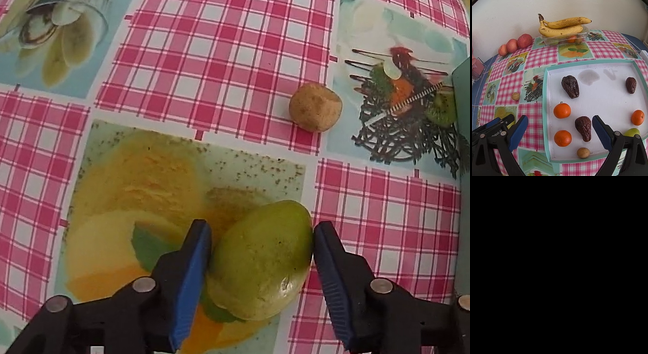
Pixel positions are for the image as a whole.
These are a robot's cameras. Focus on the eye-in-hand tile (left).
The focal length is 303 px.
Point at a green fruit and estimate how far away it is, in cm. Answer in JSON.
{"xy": [262, 267], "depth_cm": 10.2}
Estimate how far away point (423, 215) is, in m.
0.151
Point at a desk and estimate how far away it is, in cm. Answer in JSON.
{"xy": [234, 37], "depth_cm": 16.6}
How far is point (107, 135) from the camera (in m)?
0.140
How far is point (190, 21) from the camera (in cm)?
16.5
